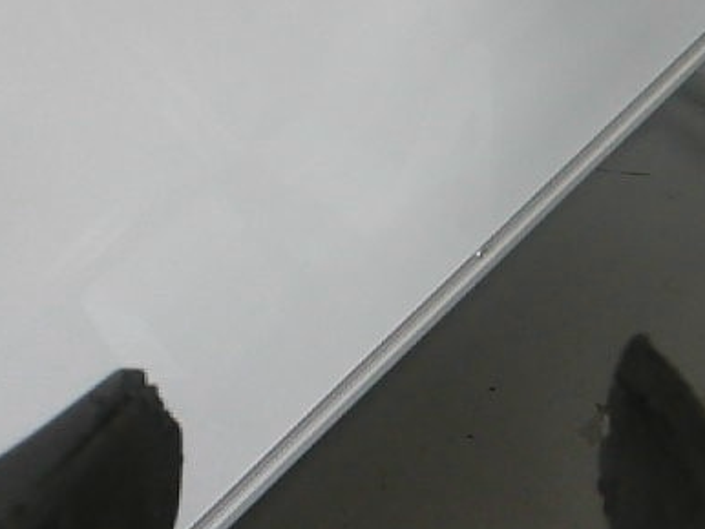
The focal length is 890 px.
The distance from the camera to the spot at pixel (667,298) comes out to 1189 mm.
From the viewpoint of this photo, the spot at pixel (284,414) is 464 mm away.
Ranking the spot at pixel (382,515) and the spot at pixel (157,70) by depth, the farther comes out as the spot at pixel (382,515).
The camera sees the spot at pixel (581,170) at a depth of 517 mm.
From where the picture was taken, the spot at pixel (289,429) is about 470 mm away.
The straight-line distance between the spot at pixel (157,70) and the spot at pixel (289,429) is 202 mm.
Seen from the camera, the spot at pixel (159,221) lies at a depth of 385 mm.
